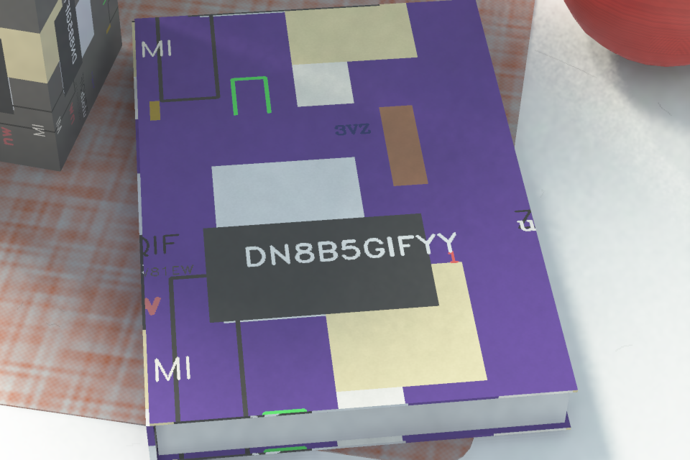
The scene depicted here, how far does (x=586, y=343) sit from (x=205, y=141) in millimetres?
138

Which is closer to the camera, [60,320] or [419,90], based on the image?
[60,320]

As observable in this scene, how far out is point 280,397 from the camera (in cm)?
46.8

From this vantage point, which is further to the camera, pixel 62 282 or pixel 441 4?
pixel 441 4

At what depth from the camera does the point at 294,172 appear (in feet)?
1.74

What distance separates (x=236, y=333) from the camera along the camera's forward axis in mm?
484

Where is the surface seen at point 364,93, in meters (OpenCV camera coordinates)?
(0.006, -0.046, 0.557)

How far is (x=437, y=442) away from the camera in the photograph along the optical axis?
1.578ft

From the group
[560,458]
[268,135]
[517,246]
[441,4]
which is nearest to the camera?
[560,458]

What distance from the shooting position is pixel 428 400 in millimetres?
468

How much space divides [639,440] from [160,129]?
0.601 feet

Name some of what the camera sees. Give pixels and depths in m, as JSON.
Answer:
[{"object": "book", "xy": [336, 236], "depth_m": 0.512}]

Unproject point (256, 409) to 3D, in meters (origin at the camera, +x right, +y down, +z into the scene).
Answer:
(-0.025, 0.050, 0.465)

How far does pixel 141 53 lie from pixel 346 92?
0.07 metres

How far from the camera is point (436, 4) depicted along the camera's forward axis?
23.26 inches

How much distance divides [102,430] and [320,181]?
107 millimetres

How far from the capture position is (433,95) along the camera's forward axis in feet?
1.83

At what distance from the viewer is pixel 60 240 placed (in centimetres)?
53.4
